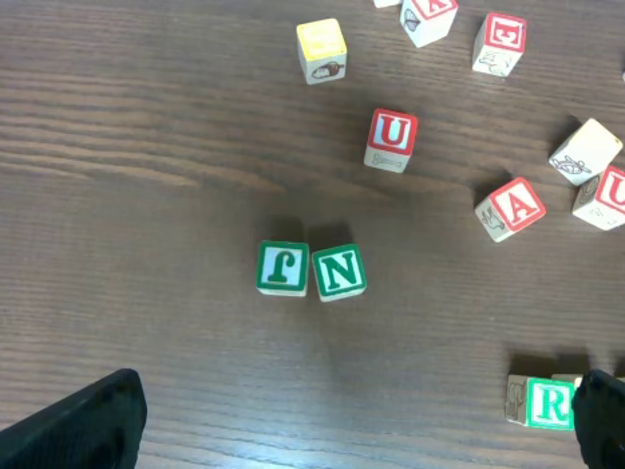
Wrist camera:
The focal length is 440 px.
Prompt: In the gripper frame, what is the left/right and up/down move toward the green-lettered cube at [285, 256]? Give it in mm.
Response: Go 42 mm left and 54 mm down.

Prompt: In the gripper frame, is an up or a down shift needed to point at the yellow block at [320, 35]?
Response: For pointing at the yellow block at [320, 35], the required vertical shift in the tool frame is up.

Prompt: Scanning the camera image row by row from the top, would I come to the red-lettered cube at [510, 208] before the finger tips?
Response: Yes.

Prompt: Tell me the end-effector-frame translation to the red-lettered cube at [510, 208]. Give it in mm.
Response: Shift 103 mm right, 34 mm down and 196 mm forward.

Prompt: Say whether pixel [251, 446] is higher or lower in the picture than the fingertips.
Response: Pixel [251, 446] is lower in the picture.

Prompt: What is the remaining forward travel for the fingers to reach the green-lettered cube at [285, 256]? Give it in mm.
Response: Still 166 mm.

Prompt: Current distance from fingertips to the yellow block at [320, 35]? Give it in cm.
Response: Close to 27.7 cm.

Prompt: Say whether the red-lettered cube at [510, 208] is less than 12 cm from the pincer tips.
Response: no

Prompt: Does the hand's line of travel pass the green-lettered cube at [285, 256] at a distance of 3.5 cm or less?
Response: no

